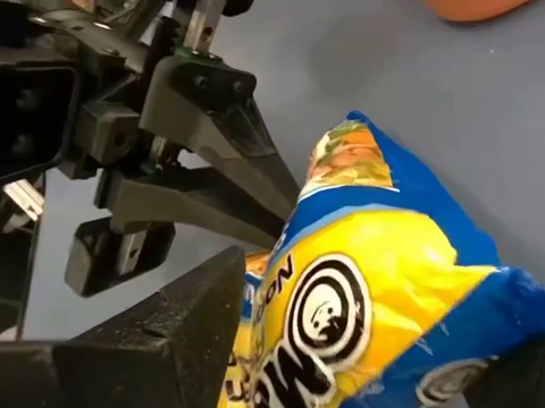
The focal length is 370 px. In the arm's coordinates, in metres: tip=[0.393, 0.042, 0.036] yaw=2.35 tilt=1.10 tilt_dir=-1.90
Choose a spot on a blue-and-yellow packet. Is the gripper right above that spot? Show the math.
Blue-and-yellow packet: at (393, 306)
Where the gripper would land: (397, 292)
Error right in the image ≈ 0.027 m
Error up in the image ≈ -0.022 m
Image right, in the arm's axes = (cos(yaw), sin(yaw)) = (cos(2.35), sin(2.35)) = (-0.703, 0.711)
Image up, in the arm's axes = (-sin(yaw), cos(yaw)) = (-0.711, -0.703)
Move = error right × image right + error up × image up = 0.027 × (-0.703, 0.711) + (-0.022) × (-0.711, -0.703) = (-0.003, 0.035) m
Target = tip + move = (0.393, 0.042) + (-0.003, 0.035) = (0.390, 0.077) m
Length of the move = √((-0.003)² + 0.035²) = 0.035 m
Lined up (within 0.02 m)? 0.035 ≥ 0.02, so no
